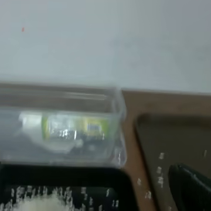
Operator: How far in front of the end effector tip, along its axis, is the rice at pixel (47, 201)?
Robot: 10.4cm
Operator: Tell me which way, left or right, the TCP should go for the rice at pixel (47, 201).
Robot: left
